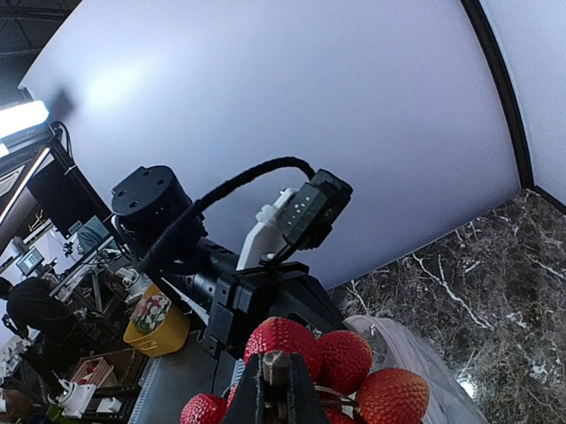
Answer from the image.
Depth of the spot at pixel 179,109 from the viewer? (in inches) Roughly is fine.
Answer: 24 inches
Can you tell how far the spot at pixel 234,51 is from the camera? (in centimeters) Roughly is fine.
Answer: 54 centimeters
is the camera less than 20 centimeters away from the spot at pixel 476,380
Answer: No
